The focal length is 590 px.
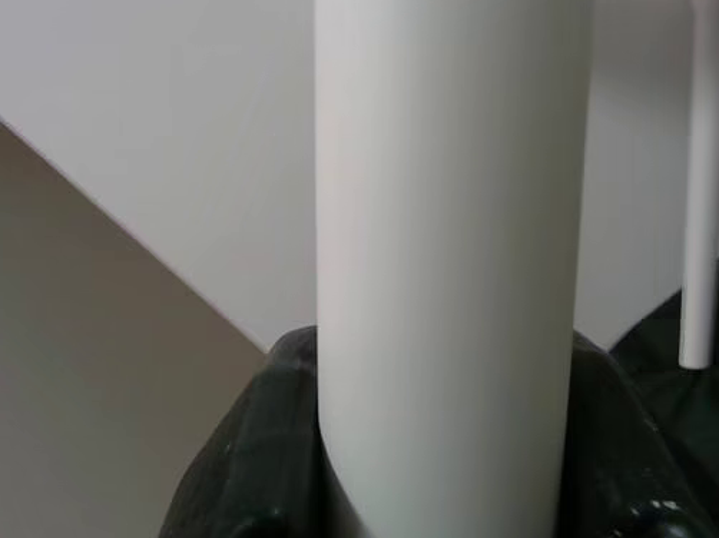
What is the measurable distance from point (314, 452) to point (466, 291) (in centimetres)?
2.4

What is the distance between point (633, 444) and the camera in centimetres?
6.0

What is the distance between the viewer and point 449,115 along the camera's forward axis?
0.057m

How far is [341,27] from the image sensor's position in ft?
0.202

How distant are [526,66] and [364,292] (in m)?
0.027

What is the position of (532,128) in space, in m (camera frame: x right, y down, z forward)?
(0.017, -0.014, 0.057)

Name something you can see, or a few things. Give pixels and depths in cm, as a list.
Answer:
- white leg (447, 238): 5.8 cm

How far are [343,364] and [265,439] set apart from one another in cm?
1.1

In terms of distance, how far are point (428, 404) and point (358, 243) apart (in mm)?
18

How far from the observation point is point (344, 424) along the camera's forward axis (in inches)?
2.42

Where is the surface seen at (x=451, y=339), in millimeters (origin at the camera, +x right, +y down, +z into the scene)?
(9, 7, 57)

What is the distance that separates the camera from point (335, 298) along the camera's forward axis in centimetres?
6.3

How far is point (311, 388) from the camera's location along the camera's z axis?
6.8 cm

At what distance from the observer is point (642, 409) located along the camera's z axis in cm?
6.5

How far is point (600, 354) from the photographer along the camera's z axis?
7.4 centimetres
